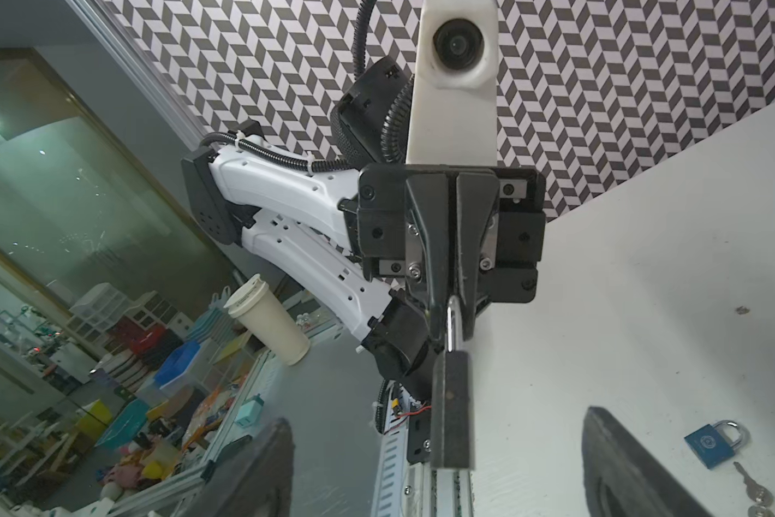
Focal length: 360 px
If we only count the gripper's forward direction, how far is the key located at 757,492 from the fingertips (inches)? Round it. 4 inches
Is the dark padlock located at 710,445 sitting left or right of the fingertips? right
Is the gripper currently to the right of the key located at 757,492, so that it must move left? no
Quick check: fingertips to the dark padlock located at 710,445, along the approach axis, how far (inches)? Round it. 5 inches
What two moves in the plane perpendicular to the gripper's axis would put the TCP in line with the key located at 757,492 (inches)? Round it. right 10 inches, down 8 inches
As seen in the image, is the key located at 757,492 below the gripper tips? yes
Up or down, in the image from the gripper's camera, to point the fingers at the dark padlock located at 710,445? down
